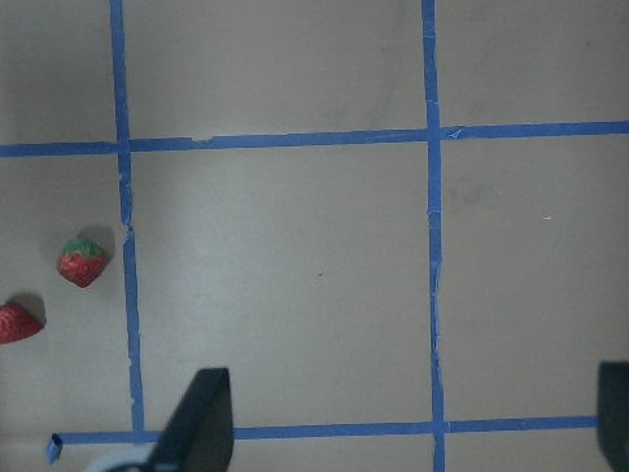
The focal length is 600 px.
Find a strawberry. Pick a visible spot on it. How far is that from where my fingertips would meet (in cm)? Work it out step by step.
Where the fingertips would meet: pixel (410, 379), depth ≈ 16.0 cm
Strawberry: pixel (82, 261), depth ≈ 45.0 cm
Forward = object depth − fingertip depth = 45.0 − 16.0 = 29.0 cm
Right of the fingertips ≈ -22.3 cm
Down from the fingertips ≈ 1.6 cm
Straight-line distance = √(forward² + right² + down²) = √(29.0² + (-22.3)² + 1.6²) = 36.6 cm
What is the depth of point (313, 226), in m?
0.475
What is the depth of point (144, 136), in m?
0.471
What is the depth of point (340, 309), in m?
0.479
